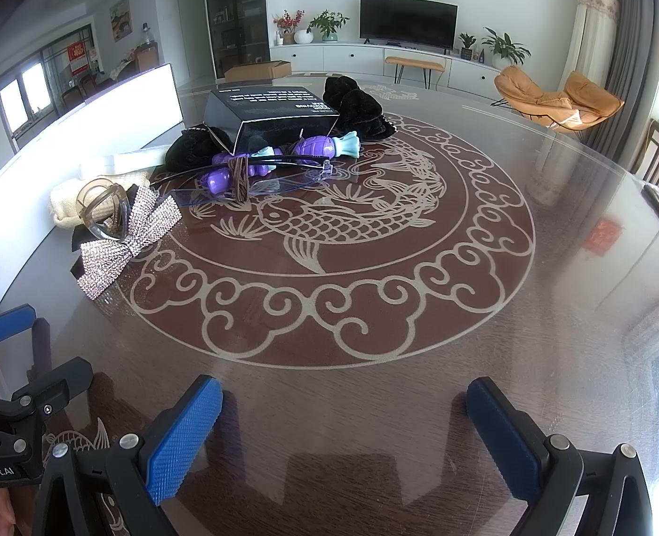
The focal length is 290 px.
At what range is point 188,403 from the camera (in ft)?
0.261

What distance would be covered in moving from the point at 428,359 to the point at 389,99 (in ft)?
1.210

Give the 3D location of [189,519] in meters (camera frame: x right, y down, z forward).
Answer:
(-0.056, 0.094, 0.070)

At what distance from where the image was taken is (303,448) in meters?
0.092

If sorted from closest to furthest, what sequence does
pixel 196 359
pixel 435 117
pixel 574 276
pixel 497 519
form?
pixel 497 519 → pixel 196 359 → pixel 574 276 → pixel 435 117

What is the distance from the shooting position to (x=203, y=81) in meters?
2.995

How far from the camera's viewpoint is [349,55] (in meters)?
2.204

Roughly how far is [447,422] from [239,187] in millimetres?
175

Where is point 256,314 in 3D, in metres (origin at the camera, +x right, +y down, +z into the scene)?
(-0.034, 0.021, 0.131)

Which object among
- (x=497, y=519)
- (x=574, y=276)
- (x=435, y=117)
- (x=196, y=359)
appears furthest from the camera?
(x=435, y=117)

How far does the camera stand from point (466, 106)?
0.361 m

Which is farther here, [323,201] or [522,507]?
[323,201]

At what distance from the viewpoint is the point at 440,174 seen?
209mm

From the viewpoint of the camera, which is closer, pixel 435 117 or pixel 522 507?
pixel 522 507

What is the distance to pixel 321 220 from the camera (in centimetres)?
17.3

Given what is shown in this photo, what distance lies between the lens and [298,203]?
185 mm

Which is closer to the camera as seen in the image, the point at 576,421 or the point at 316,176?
the point at 576,421

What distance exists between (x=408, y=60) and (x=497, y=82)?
91.7cm

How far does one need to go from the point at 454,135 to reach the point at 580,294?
0.695 ft

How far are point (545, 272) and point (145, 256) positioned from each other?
0.829ft

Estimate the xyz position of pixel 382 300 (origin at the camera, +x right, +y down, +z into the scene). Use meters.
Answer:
(0.025, 0.015, 0.134)

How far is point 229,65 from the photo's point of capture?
2.656 metres

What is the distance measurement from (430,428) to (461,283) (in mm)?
76
